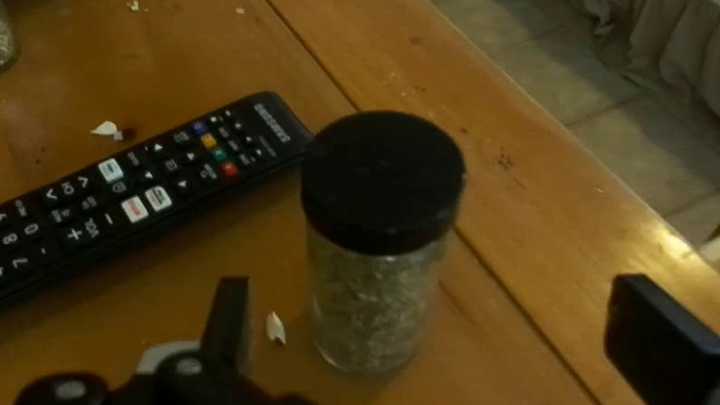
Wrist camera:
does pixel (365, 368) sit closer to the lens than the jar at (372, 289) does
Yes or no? no
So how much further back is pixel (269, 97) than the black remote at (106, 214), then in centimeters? 4.7
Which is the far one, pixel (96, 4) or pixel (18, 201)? pixel (96, 4)
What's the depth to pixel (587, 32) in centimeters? 183.8
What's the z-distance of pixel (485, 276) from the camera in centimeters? 26.4
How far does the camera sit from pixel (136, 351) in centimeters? 23.6
